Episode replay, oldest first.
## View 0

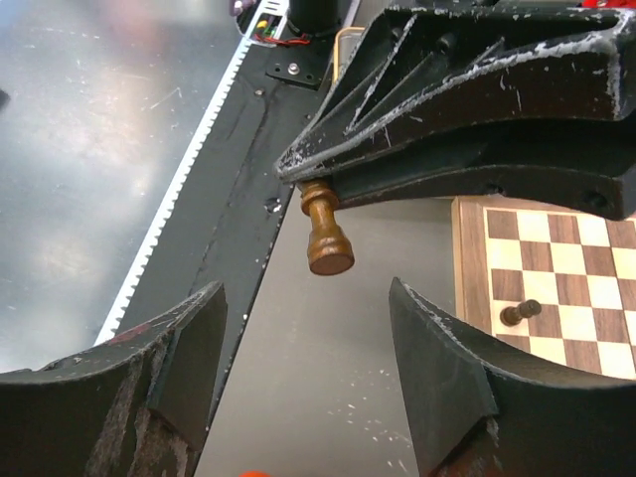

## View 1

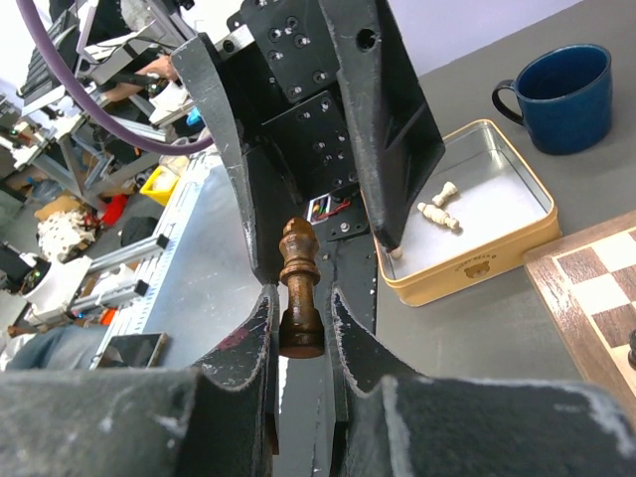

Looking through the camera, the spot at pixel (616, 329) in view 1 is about 30.4 cm away.
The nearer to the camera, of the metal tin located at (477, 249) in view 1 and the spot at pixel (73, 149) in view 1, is the metal tin located at (477, 249) in view 1.
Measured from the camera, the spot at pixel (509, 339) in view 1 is 36.7 cm away.
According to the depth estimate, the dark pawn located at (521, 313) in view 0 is 31.6 cm from the camera.
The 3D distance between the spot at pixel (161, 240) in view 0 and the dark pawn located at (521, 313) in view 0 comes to 34.3 cm.
